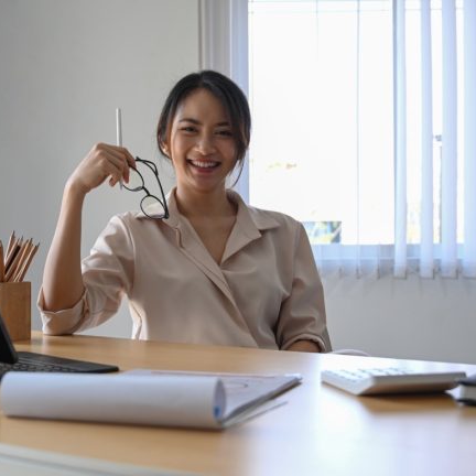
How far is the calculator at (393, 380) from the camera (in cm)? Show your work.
Opposite edges: (322, 382), (466, 375)
True size across the view ≈ 18.1 cm
Size in the image = sqrt((466 - 322)^2 + (382 - 375)^2) = 144 px
Focal length ≈ 790 px
Distance = focal length * true size / size in the image = 790 * 18.1 / 144 = 99.3 cm
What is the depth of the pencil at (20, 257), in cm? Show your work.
Opposite edges: (27, 239), (15, 282)
True size across the view ≈ 9.0 cm
Size in the image = sqrt((27 - 15)^2 + (282 - 239)^2) = 45 px
Distance = focal length * true size / size in the image = 790 * 9.0 / 45 = 158.0 cm
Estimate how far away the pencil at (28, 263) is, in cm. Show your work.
Opposite edges: (37, 243), (19, 282)
True size across the view ≈ 8.5 cm
Size in the image = sqrt((37 - 19)^2 + (282 - 243)^2) = 43 px
Distance = focal length * true size / size in the image = 790 * 8.5 / 43 = 156.2 cm
